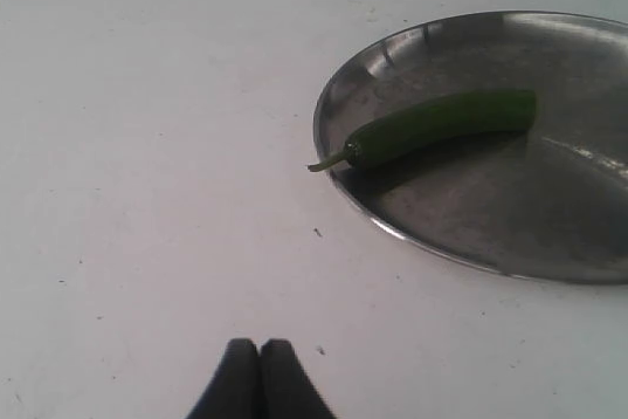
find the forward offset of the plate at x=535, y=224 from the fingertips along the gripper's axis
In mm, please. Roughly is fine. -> approximately 189 mm
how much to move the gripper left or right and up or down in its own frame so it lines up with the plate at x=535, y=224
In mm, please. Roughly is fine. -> right 149 mm, down 34 mm
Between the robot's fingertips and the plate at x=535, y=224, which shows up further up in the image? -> the plate at x=535, y=224
